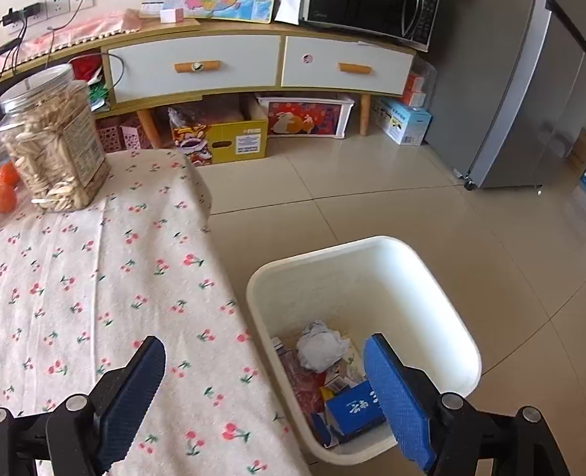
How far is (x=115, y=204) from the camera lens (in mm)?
288

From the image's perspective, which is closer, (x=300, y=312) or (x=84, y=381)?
(x=84, y=381)

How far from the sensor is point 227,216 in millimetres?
748

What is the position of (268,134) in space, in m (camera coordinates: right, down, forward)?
(-0.080, -0.363, 1.024)

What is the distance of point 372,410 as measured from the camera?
0.357 m

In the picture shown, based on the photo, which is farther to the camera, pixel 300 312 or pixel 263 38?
pixel 263 38

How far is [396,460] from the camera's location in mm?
416

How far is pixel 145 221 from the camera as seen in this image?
283mm

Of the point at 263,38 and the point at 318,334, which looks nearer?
the point at 318,334

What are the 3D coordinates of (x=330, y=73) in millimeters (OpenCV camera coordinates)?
(128, -524, 873)

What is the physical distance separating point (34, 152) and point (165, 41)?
599 millimetres

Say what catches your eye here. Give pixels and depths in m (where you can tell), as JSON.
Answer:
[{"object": "blue box", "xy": [352, 412], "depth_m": 0.354}, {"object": "grey fridge", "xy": [534, 72]}, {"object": "cherry-print tablecloth", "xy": [22, 309], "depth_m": 0.189}, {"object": "sideboard", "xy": [250, 66], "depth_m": 0.778}, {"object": "white trash bin", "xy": [403, 305], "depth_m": 0.399}, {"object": "crumpled white paper ball", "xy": [320, 345], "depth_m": 0.424}]

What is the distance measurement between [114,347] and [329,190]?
759mm

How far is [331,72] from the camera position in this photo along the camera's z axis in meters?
0.869

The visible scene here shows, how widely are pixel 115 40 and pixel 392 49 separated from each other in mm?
839

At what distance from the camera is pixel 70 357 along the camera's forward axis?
0.176 metres

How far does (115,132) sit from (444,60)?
1.224m

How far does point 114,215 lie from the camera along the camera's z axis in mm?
277
